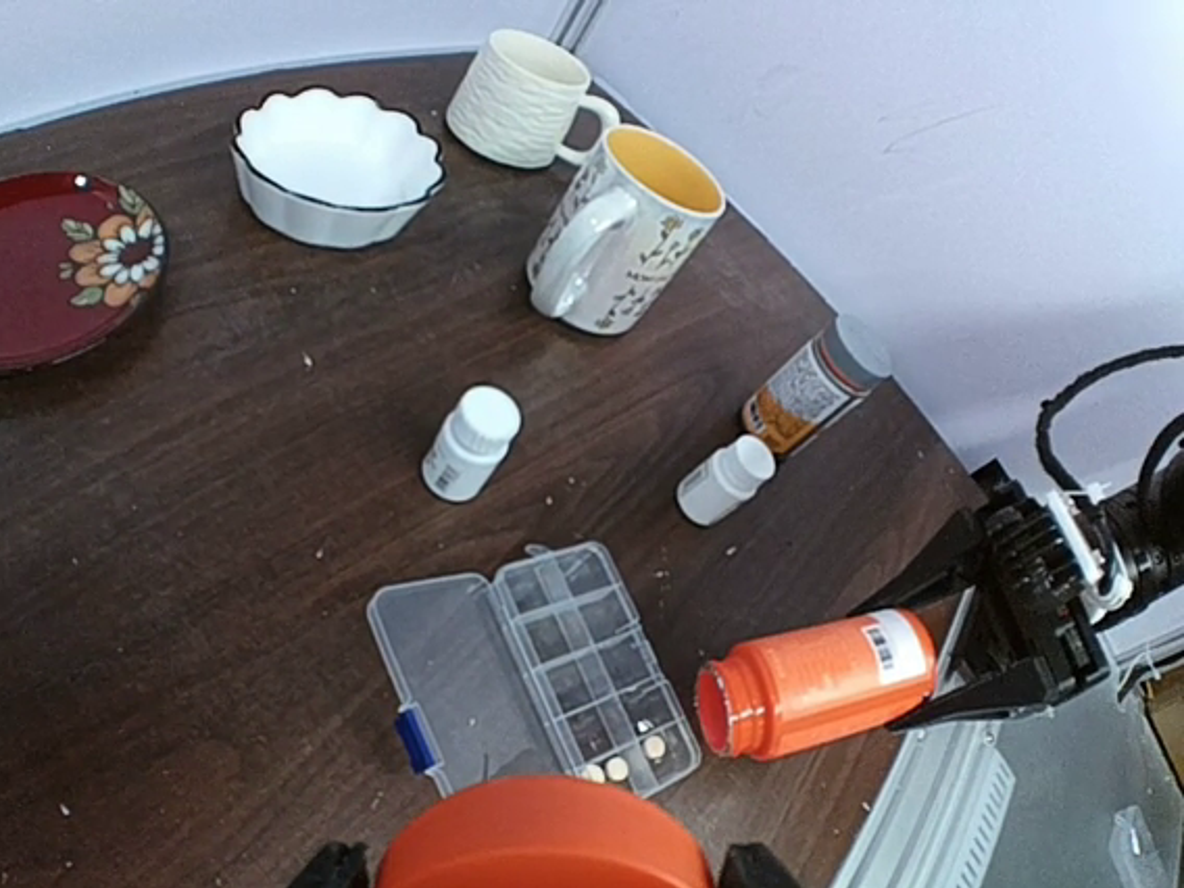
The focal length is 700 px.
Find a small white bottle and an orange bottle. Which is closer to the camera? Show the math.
Small white bottle: at (478, 432), depth ≈ 31.2 cm
Orange bottle: at (793, 693), depth ≈ 26.9 cm
Compare the depths: 26.9 < 31.2
Answer: orange bottle
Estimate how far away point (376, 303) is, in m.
0.398
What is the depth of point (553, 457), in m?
0.399
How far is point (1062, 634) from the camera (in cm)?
24.3
